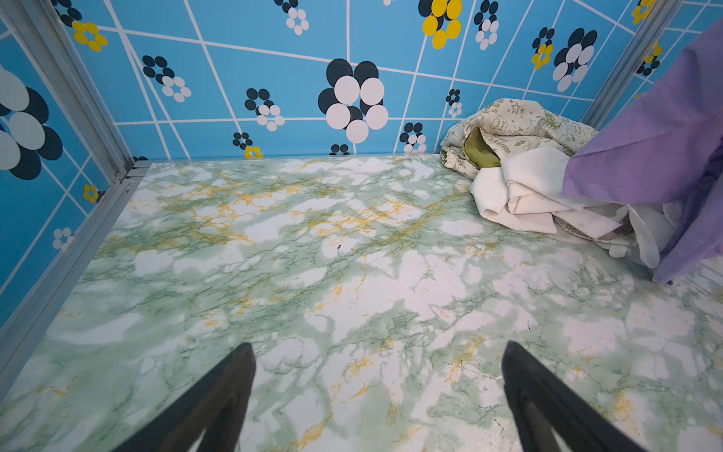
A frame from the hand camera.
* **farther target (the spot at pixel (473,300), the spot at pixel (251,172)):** spot at pixel (251,172)
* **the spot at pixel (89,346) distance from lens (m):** 0.270
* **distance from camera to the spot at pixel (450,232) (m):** 0.454
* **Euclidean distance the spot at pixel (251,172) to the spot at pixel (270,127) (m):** 0.107
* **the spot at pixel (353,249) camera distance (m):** 0.401
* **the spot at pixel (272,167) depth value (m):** 0.530
